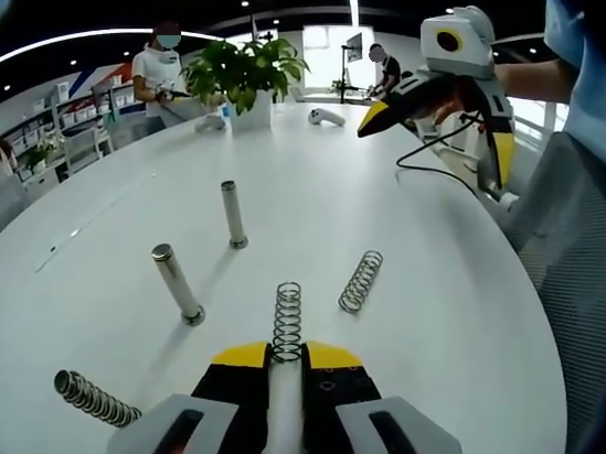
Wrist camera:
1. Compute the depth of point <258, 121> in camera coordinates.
67.4 cm
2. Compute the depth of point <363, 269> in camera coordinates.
16.3 cm
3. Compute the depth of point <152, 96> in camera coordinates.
100.5 cm
